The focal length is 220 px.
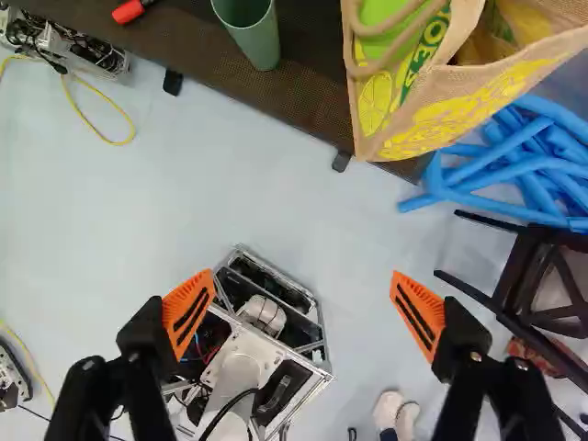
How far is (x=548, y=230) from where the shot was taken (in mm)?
740

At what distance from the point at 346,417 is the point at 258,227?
141.1cm

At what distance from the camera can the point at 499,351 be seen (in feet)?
4.429

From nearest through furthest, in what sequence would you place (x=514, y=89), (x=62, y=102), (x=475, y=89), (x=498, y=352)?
1. (x=475, y=89)
2. (x=514, y=89)
3. (x=62, y=102)
4. (x=498, y=352)

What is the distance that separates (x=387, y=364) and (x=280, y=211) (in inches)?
45.76

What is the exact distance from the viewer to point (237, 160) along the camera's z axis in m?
1.133

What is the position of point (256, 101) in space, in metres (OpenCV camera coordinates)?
(-0.100, -0.283, 0.484)

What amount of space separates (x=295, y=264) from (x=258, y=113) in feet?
2.652

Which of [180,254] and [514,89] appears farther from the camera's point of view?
[180,254]

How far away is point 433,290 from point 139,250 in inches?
66.97

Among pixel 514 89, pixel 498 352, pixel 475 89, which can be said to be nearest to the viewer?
pixel 475 89

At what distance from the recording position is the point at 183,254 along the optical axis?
48.95 inches

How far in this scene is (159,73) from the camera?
104.7cm

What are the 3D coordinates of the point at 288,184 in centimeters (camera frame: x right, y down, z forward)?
(-6.9, -23.7, 115.6)

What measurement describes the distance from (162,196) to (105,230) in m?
0.397

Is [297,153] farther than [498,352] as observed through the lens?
No

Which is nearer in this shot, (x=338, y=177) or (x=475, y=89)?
(x=475, y=89)

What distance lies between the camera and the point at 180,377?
2.524 feet

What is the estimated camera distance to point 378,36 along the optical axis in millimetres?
358

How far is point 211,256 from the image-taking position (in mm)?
1245

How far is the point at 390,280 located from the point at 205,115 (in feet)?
4.335

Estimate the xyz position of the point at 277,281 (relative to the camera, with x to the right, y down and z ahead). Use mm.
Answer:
(-123, 267, 1121)

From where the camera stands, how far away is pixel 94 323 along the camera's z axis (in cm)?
133.6
